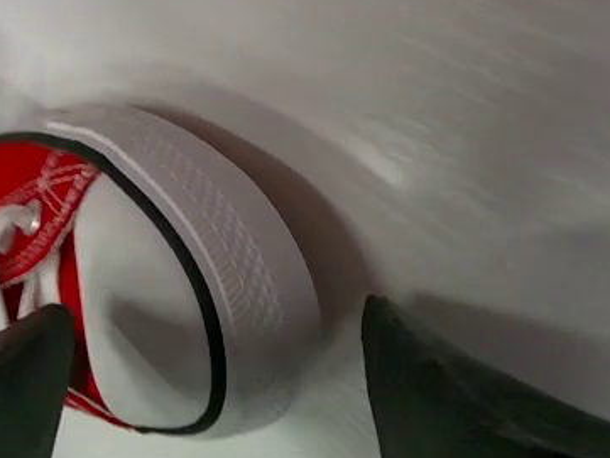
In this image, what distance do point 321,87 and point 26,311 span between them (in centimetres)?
9.5

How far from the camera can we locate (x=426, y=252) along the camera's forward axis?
0.150 metres

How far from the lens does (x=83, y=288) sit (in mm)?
158

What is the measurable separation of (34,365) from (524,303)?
0.096 metres

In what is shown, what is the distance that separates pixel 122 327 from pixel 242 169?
0.053 metres

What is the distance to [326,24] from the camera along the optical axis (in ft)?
0.500

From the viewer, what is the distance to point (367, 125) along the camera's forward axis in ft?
0.499

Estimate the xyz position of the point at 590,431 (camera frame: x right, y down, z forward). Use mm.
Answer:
(32, 23, 77)

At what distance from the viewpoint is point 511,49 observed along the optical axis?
0.130m

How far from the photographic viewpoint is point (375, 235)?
0.157 meters

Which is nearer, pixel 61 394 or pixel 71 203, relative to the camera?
pixel 61 394

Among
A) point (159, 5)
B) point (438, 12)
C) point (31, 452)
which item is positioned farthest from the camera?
point (159, 5)

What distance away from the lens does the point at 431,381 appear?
3.81 inches

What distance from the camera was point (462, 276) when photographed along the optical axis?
0.146 meters

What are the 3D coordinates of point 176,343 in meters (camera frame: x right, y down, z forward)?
(-0.028, 0.025, 0.146)

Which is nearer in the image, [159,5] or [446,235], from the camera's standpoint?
[446,235]

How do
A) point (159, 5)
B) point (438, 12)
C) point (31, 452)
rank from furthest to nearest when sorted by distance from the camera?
point (159, 5), point (438, 12), point (31, 452)

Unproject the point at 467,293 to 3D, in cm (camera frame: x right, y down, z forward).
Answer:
(3.4, 1.4, 14.7)

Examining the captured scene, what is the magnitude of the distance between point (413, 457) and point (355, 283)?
6.3cm

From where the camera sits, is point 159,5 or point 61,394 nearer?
point 61,394

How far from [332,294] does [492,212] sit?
0.156 ft

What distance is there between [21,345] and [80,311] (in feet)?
0.169

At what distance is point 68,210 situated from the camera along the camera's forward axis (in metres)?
0.157
